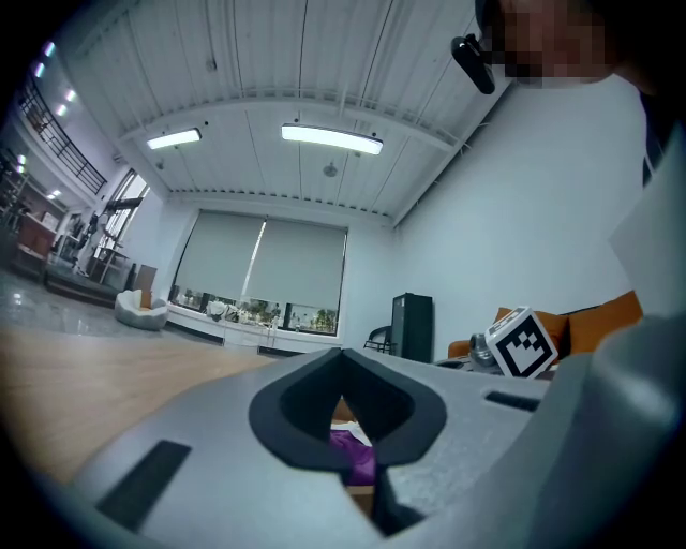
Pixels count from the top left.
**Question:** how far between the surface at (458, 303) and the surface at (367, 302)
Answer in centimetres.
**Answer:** 163.0 centimetres

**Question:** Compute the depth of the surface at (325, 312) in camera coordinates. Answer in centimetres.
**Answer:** 290.2 centimetres

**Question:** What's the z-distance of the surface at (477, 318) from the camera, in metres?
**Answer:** 1.294 metres

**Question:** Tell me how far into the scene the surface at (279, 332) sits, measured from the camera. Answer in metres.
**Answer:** 2.432 metres

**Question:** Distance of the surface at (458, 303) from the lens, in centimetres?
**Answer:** 159.2 centimetres

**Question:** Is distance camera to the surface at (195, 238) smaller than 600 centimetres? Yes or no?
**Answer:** Yes

